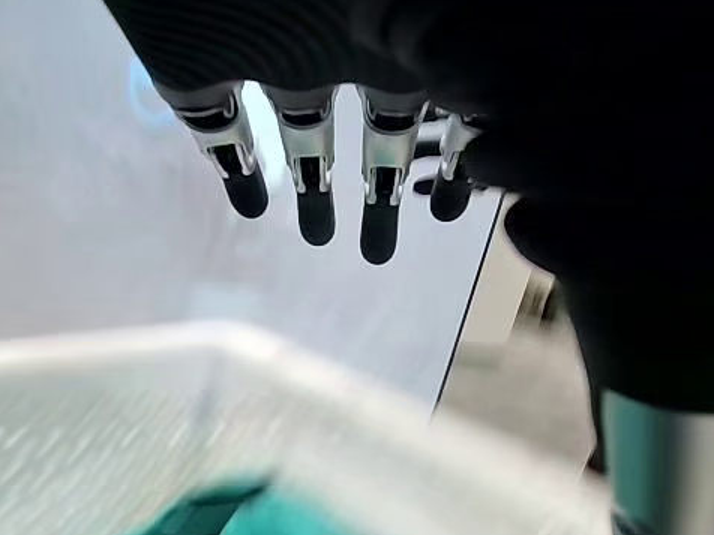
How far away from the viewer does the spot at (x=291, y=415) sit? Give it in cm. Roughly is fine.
Close to 30cm.

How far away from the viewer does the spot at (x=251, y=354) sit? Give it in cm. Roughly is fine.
Close to 32cm.

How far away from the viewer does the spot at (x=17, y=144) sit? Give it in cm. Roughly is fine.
Close to 38cm.

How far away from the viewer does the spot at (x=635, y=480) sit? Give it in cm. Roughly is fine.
Close to 9cm.

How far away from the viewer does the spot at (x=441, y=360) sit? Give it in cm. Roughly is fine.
Close to 67cm.

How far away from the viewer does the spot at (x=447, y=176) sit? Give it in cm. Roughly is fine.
Close to 16cm.

